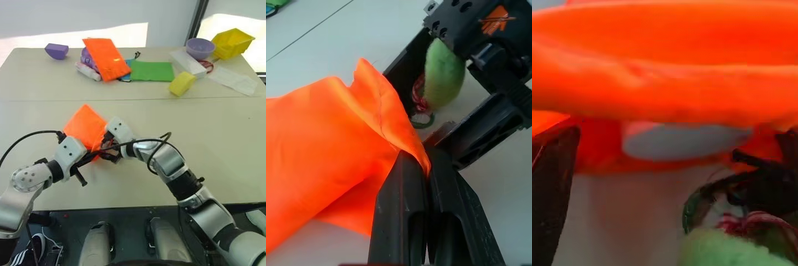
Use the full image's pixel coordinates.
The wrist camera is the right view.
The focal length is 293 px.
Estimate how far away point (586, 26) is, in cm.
7.5
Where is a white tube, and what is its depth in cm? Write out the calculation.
Position in the image: (677, 141)
Edges: (622, 142), (741, 142)
Span in the image = 741 - 622 = 119 px
Physical span ≈ 3.8 cm
Depth = focal length × physical span / span in the image = 293 × 3.8 / 119 = 9.4 cm
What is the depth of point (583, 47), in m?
0.074
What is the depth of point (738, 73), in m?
0.065
